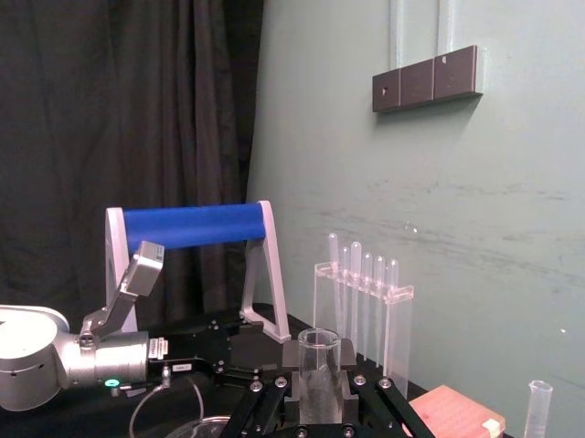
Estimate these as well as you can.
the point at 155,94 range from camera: 1.116 m
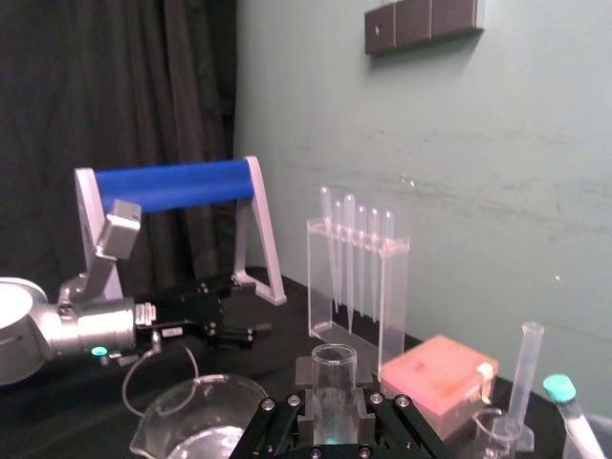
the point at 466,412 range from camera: 0.409 m
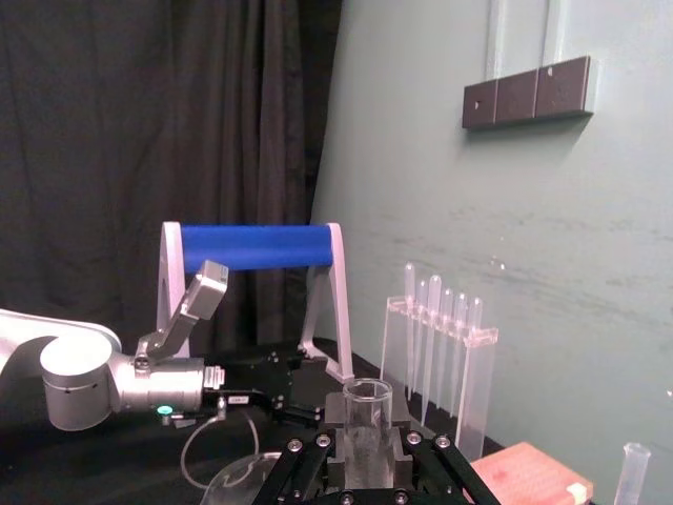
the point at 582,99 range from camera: 0.674 m
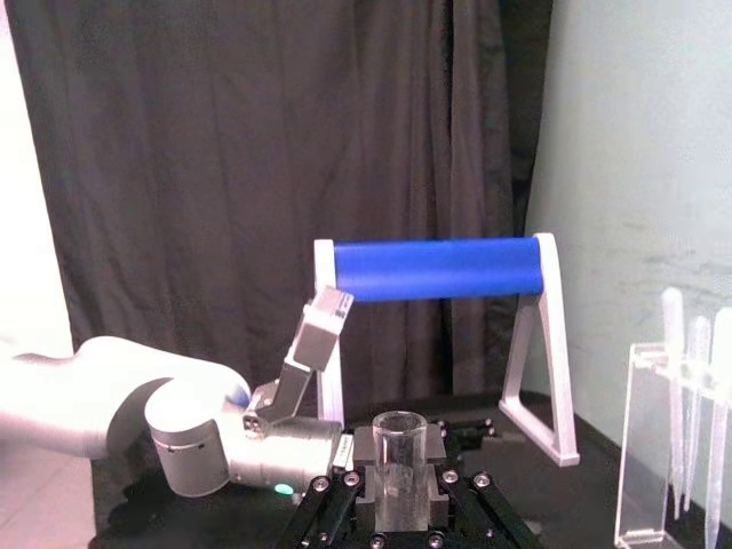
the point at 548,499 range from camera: 0.478 m
